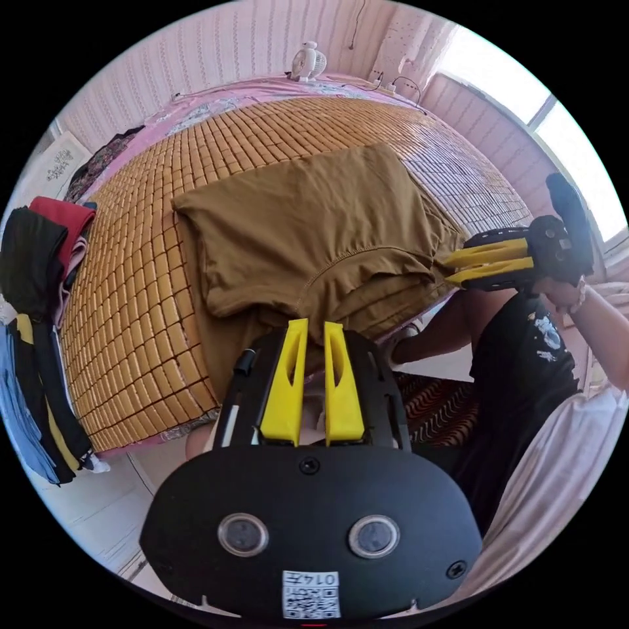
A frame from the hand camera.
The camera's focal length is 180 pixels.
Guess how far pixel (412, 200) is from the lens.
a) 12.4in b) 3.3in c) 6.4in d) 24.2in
a
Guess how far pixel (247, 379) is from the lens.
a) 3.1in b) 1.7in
a
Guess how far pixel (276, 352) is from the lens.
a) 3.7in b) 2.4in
a
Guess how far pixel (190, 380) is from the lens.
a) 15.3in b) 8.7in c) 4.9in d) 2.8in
b
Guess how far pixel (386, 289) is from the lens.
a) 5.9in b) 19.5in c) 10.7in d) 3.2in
c
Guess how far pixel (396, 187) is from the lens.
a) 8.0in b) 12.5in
b
